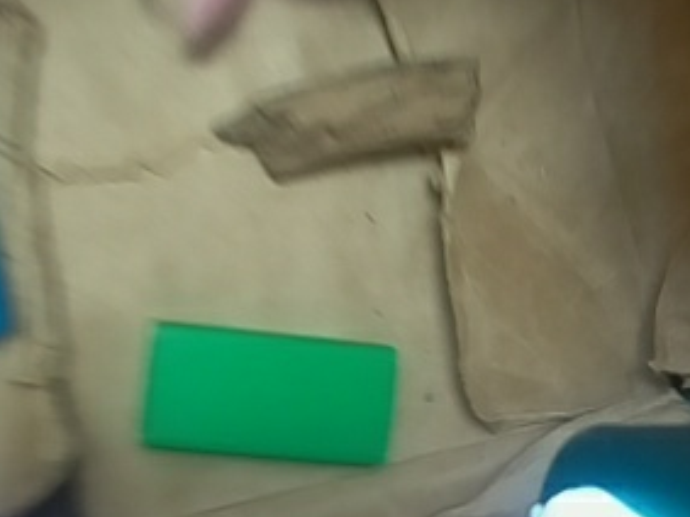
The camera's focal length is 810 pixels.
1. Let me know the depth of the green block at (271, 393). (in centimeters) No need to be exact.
20 cm
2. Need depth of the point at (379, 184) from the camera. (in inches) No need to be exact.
9 in
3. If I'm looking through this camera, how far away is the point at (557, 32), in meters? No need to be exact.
0.22 m
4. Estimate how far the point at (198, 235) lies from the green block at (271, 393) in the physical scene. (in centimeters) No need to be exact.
4 cm
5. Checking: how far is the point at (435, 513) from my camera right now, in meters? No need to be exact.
0.21 m
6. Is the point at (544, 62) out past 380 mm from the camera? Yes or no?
no
